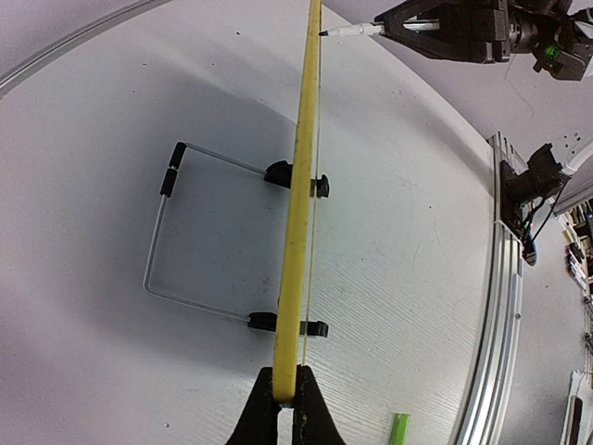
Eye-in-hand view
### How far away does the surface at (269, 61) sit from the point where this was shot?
43.4 centimetres

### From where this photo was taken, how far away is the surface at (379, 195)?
40.5 centimetres

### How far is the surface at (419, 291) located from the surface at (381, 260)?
6.9 centimetres

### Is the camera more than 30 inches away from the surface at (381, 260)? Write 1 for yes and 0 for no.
0

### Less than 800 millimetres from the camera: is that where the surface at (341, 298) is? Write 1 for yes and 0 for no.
1

